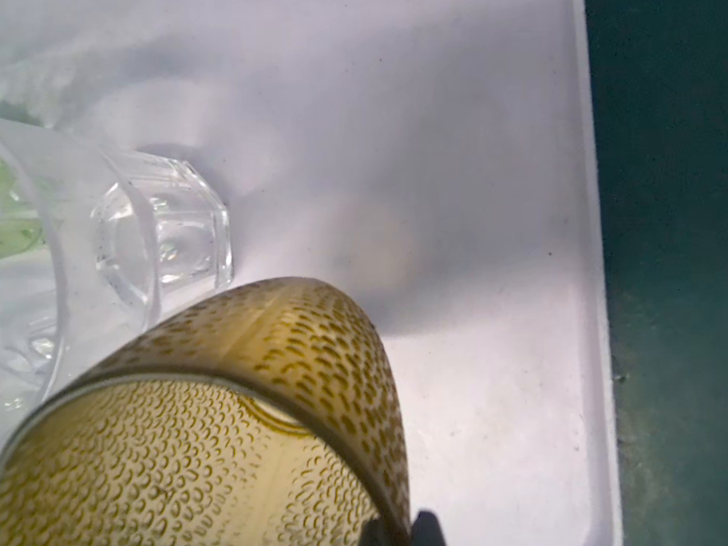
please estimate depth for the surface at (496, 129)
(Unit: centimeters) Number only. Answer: 18.2
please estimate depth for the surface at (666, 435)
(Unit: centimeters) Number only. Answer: 18.0
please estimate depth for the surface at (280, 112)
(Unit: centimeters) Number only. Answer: 20.3
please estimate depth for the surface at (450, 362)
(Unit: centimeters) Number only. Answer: 19.6
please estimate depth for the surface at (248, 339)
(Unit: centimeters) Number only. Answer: 9.7
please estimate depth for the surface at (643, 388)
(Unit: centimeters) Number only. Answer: 18.0
